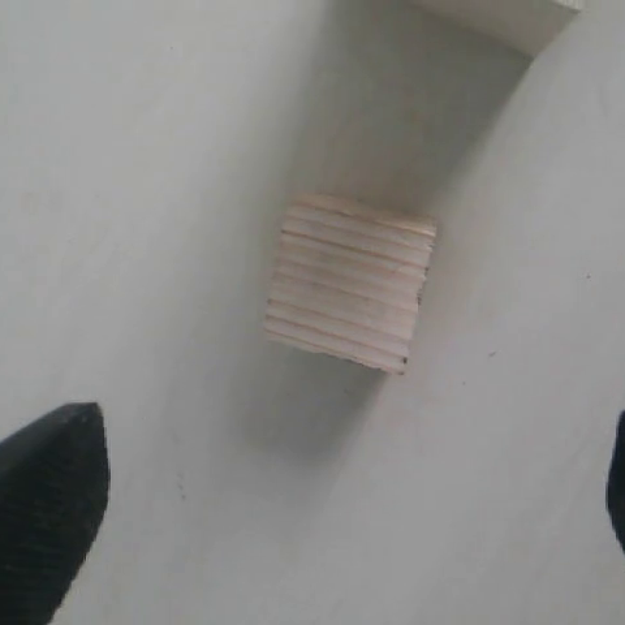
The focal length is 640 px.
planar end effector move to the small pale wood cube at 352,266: left: 0.4cm, up: 0.4cm
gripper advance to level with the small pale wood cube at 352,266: 9.5cm
